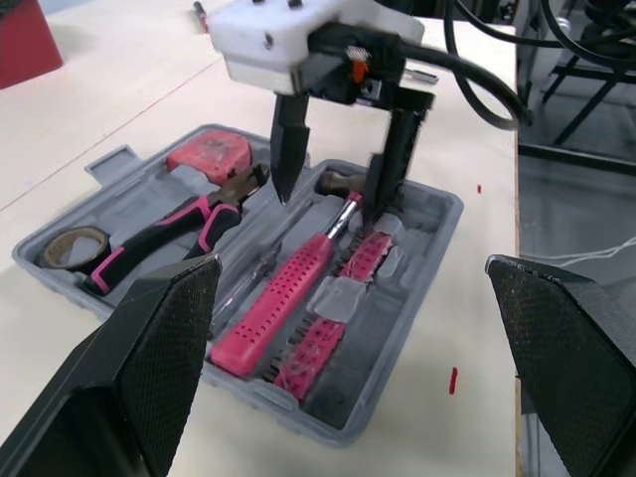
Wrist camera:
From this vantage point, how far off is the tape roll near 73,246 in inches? approx. 10.3 inches
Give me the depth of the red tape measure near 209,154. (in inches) approx. 12.9 inches
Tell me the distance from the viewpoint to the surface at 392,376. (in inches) approx. 8.3 inches
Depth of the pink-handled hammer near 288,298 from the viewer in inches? approx. 8.7 inches
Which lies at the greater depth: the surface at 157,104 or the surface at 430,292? the surface at 157,104
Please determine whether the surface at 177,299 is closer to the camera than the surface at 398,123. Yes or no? yes
